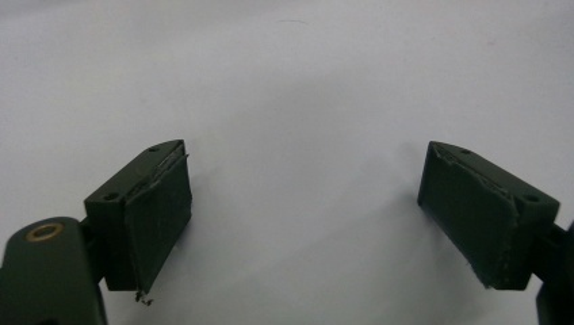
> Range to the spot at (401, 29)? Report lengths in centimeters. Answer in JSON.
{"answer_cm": 14.7}
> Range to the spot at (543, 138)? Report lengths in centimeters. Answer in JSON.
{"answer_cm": 11.9}
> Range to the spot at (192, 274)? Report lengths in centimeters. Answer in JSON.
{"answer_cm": 9.3}
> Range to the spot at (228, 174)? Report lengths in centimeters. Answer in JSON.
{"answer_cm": 10.9}
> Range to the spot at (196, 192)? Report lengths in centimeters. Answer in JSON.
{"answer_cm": 10.6}
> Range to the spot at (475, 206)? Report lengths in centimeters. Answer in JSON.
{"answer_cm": 7.1}
